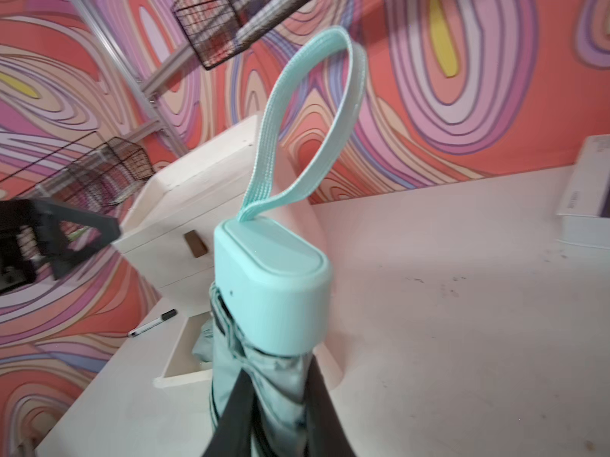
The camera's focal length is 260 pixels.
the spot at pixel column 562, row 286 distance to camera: 32.4 centimetres
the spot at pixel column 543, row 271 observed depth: 34.5 centimetres
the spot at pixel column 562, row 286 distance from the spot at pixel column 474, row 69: 33.5 centimetres
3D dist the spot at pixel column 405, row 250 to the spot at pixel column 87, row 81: 87.6 centimetres
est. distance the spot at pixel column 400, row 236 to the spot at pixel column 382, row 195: 15.4 centimetres
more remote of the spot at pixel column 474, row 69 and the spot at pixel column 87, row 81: the spot at pixel column 87, row 81
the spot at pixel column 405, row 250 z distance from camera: 46.1 centimetres
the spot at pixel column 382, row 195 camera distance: 61.9 centimetres
